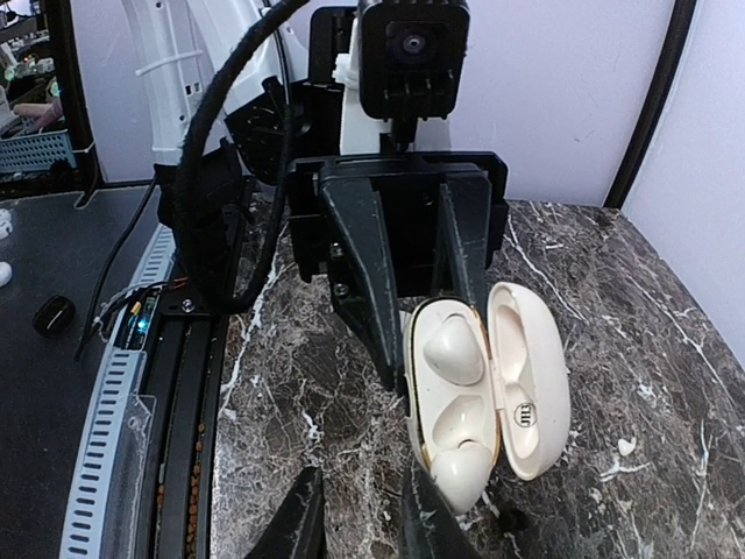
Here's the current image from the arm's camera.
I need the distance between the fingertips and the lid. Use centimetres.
5 centimeters

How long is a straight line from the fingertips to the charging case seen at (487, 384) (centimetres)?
4 centimeters

